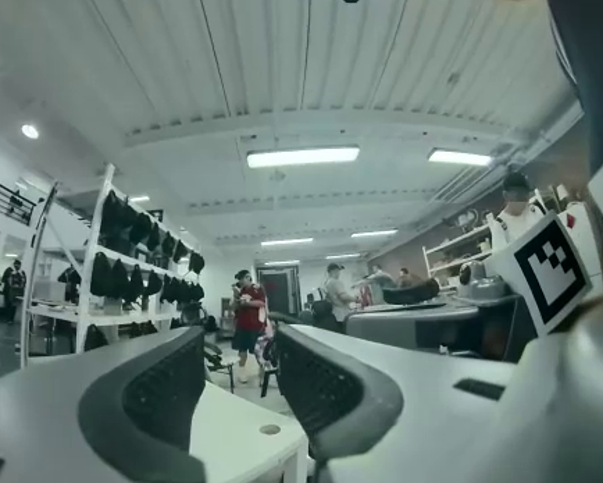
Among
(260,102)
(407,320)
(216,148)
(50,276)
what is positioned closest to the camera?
(407,320)

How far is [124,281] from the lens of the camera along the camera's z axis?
990mm

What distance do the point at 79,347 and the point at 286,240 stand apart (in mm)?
4431

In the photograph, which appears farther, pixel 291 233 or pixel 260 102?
pixel 291 233

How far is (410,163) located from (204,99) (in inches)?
120.58

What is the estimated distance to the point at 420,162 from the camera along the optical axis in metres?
3.157

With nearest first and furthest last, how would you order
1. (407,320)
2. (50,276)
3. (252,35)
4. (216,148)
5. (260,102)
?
(407,320) < (252,35) < (260,102) < (216,148) < (50,276)

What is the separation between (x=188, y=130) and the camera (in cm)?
169.0

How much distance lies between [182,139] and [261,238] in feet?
10.801

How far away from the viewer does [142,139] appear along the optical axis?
160.1 centimetres

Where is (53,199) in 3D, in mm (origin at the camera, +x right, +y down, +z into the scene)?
(-1739, -274, 814)

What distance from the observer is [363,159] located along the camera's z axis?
292.6 cm

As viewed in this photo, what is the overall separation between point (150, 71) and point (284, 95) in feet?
3.968

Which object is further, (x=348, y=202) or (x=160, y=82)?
(x=348, y=202)

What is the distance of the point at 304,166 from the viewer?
2891 mm

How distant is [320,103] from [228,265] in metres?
4.260

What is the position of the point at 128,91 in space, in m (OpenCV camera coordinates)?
(-1.447, -1.349, 1.157)

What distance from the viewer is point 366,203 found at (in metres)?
3.994

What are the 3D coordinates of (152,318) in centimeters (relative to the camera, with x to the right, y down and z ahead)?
(-118.3, 66.8, 139.0)

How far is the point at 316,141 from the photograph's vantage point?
2.406m

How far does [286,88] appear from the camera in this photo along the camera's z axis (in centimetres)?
163.4

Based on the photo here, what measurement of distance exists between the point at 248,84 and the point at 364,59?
1037 mm

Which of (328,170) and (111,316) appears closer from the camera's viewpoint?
(111,316)
